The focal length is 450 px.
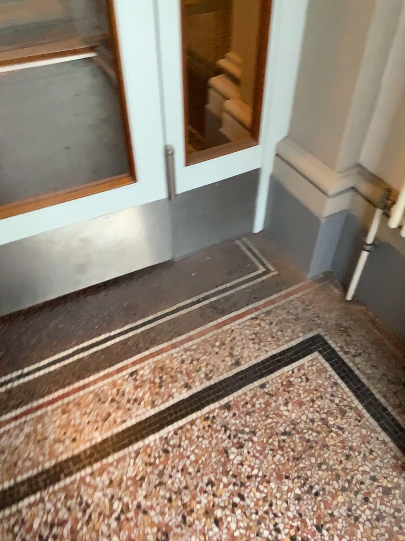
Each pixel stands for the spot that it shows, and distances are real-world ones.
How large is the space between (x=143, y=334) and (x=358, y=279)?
78 cm

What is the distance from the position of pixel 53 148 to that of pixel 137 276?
3.52 feet

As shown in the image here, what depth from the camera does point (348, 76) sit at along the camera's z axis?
126cm

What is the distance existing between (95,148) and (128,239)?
985 mm

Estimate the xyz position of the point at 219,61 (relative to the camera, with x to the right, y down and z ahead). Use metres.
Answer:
(0.08, -0.87, 1.91)

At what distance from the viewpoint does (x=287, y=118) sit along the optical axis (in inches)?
61.5

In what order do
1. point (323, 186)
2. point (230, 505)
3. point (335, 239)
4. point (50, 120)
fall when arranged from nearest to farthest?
point (230, 505) → point (323, 186) → point (335, 239) → point (50, 120)

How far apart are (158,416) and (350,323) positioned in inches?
28.9

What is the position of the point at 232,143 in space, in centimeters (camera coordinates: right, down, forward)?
(11, -43, 161)

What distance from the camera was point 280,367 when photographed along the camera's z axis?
1453 mm

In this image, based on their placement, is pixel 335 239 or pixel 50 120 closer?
pixel 335 239

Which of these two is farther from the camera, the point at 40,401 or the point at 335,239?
the point at 335,239

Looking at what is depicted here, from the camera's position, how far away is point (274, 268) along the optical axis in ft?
5.77

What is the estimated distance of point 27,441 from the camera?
1.28 metres

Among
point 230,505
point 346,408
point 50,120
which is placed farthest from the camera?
point 50,120

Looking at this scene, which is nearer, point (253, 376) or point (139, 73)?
point (139, 73)

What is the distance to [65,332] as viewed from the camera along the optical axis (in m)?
1.55

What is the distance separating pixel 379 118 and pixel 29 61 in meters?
2.78

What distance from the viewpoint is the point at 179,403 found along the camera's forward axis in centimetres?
136

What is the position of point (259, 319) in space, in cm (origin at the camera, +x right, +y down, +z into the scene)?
(21, 19, 159)

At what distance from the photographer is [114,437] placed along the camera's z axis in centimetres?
129

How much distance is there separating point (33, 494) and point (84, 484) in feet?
0.43

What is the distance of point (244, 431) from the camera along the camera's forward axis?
130 centimetres
